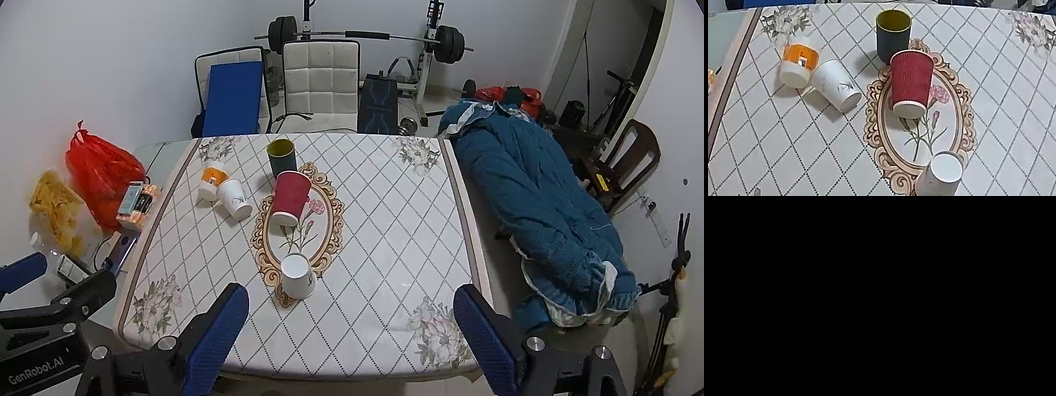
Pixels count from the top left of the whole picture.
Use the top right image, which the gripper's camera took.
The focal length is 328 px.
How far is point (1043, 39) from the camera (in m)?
0.770
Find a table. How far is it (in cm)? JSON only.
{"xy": [1022, 133], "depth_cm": 61.9}
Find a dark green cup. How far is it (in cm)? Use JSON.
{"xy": [892, 35], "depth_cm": 63.8}
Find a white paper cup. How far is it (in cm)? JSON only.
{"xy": [938, 179], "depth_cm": 48.1}
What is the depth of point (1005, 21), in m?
0.804
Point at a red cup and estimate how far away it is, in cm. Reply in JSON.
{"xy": [910, 83], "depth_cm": 60.6}
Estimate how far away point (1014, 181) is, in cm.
56.4
